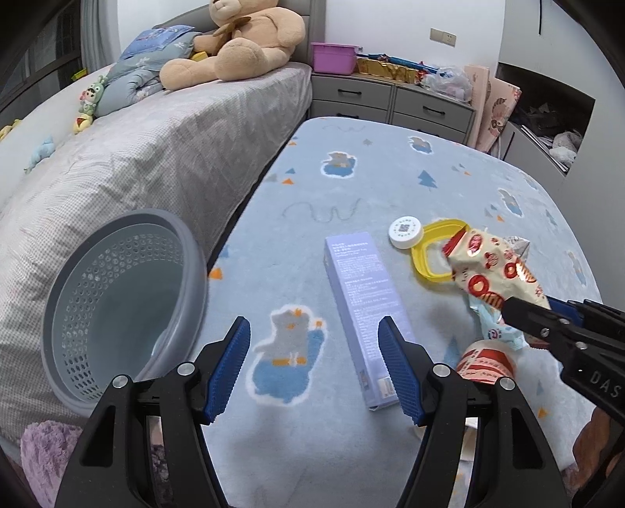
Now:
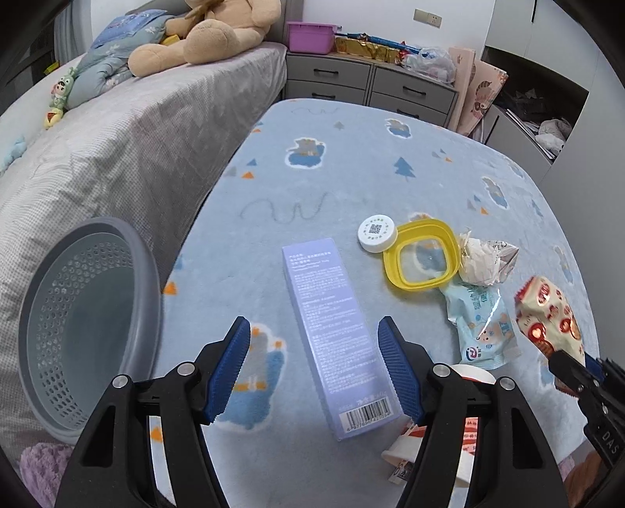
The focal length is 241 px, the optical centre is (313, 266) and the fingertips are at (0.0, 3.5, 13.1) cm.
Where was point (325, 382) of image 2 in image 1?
[365, 351]
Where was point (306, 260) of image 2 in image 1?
[347, 248]
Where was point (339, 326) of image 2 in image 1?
[377, 302]
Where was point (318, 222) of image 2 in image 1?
[353, 223]
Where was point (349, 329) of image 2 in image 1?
[386, 305]
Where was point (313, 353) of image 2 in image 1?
[354, 325]
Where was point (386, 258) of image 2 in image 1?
[414, 253]
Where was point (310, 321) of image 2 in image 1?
[352, 297]
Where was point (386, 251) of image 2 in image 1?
[414, 247]
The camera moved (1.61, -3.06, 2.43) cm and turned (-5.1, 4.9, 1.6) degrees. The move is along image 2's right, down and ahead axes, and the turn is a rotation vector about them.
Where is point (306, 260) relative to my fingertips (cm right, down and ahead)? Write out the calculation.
In image 1: (347, 248)
Lens distortion: small
Without the rotation = (347, 248) rotated by (5.1, -4.9, -1.6) degrees = (326, 226)
Disparity in y = 226 - 260 = -34 px
Pixels from centre = 226 - 266 = -40 px
Depth = (focal length · move down - pixels from centre · move ahead) / disparity = (241 · (-3.06) - (-40) · 2.43) / (-34) = (-737.46 - (-97.2)) / (-34) = -640.26 / (-34) = 18.8 cm
Right of the camera = (x - centre x) · depth / focal length = (306 - 313) · 18.8 / 241 = -0.5 cm
Down from the camera = (y - centre y) · depth / focal length = (260 - 266) · 18.8 / 241 = -0.5 cm
From the fingertips = (right, down, depth) - fingertips = (-0.5, -0.5, 18.8) - (0.0, 3.5, 13.1) = (-0.5, -4.0, 5.7) cm
Is that point where the fingertips would close? no
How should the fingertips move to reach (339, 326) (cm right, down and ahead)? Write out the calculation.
In image 1: (377, 302)
Lens distortion: small
Without the rotation = (377, 302) rotated by (5.1, -4.9, -1.6) degrees = (356, 278)
Disparity in y = 278 - 326 = -48 px
Pixels from centre = 278 - 266 = 12 px
Depth = (focal length · move down - pixels from centre · move ahead) / disparity = (241 · (-3.06) - 12 · 2.43) / (-48) = (-737.46 - 29.16) / (-48) = -766.62 / (-48) = 16.0 cm
Right of the camera = (x - centre x) · depth / focal length = (339 - 313) · 16.0 / 241 = 1.7 cm
Down from the camera = (y - centre y) · depth / focal length = (326 - 266) · 16.0 / 241 = 4.0 cm
From the fingertips = (right, down, depth) - fingertips = (1.7, 4.0, 16.0) - (0.0, 3.5, 13.1) = (1.7, 0.5, 2.9) cm
Is that point where the fingertips would close? no
